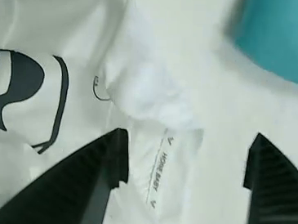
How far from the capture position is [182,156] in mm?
264

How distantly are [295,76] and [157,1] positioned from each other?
10.0cm

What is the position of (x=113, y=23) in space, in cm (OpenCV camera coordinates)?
(-2.3, -5.9, 24.1)

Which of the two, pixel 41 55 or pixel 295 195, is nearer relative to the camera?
pixel 295 195

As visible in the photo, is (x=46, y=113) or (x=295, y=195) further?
(x=46, y=113)

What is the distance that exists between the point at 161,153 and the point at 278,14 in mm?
119

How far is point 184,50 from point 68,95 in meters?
0.085

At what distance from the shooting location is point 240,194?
27.1 cm

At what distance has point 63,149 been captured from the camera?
0.261 metres

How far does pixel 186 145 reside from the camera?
0.860 ft

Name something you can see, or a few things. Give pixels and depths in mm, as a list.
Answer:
- neck label (161, 167): 265 mm

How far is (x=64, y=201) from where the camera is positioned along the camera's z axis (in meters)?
0.098

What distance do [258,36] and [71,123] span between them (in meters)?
0.136

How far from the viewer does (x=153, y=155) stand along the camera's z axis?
0.863 feet

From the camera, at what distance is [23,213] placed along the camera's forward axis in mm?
93

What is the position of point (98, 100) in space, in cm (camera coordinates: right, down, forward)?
(-3.5, -0.8, 25.3)

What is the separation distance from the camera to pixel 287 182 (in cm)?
10.4
